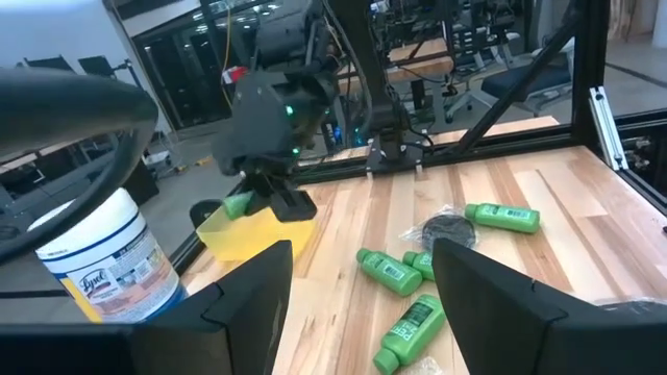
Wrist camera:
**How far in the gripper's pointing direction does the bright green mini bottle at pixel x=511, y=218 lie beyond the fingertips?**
I'd say 13 inches.

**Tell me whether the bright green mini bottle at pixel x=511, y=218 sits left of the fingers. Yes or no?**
No.

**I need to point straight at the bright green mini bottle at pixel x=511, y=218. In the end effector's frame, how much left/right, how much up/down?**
Go 9 inches to the right and 6 inches down.

